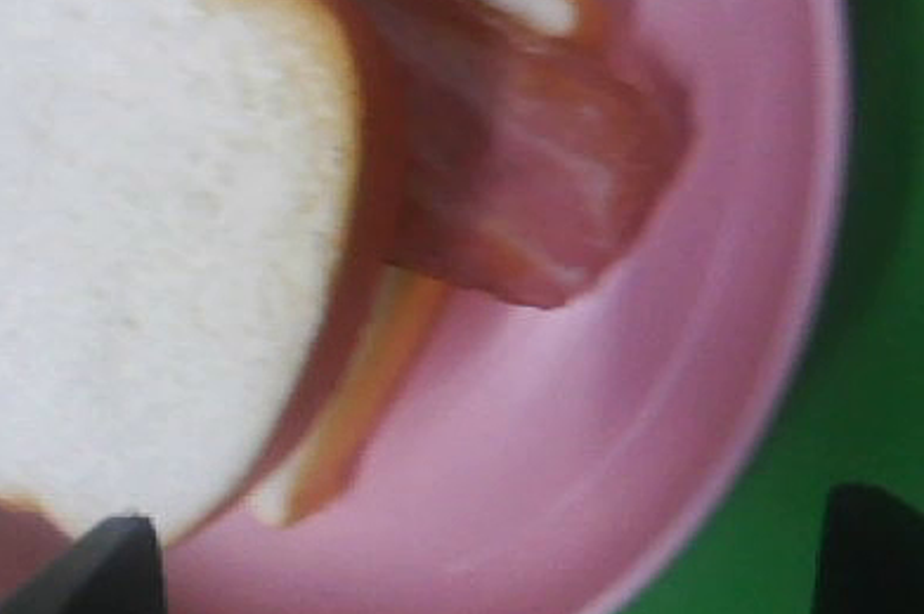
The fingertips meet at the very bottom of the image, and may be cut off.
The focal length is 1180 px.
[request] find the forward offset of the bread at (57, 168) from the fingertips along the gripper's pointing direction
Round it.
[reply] 8 centimetres
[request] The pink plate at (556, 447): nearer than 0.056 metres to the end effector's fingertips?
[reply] no
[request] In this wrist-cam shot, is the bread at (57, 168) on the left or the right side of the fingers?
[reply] left
